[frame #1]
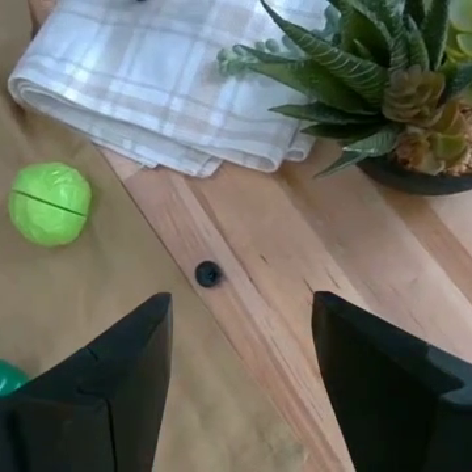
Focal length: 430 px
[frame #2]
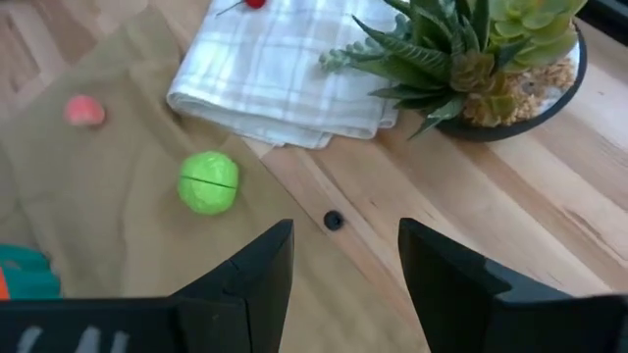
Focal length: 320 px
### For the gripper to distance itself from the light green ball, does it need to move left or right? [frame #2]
Right

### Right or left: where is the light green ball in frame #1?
Left

